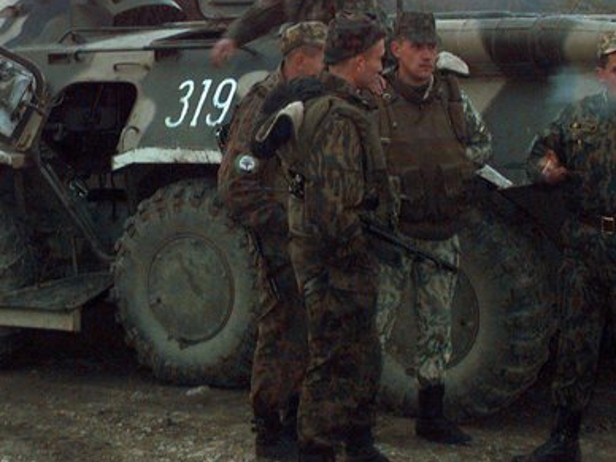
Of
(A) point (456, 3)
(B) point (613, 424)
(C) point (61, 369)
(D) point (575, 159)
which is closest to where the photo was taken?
(D) point (575, 159)

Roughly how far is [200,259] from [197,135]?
590 mm

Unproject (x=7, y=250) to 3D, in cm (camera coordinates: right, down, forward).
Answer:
(-155, 10, 821)

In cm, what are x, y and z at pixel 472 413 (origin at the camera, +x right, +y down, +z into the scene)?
(70, 78, 696)

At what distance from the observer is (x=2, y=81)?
828 centimetres

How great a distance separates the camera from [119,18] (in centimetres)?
930

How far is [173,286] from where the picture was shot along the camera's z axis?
771cm

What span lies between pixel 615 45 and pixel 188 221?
102 inches

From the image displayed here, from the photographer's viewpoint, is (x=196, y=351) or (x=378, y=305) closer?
(x=378, y=305)

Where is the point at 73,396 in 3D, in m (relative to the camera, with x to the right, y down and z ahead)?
(-1.15, 0.81, 7.87)

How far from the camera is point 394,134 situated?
20.8 feet

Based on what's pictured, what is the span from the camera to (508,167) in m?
6.90

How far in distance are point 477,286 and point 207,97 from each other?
67.5 inches

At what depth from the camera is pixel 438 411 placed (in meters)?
6.58

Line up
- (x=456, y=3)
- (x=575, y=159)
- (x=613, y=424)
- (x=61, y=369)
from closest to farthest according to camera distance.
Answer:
1. (x=575, y=159)
2. (x=613, y=424)
3. (x=61, y=369)
4. (x=456, y=3)

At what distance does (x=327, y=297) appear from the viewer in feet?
18.4

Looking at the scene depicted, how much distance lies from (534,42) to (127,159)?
2074mm

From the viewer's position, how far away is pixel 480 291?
6.90 m

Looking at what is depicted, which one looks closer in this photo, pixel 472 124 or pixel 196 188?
pixel 472 124

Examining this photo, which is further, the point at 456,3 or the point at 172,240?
the point at 456,3

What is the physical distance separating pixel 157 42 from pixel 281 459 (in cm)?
273

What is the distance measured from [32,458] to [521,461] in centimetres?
197

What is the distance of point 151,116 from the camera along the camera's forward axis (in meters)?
7.85
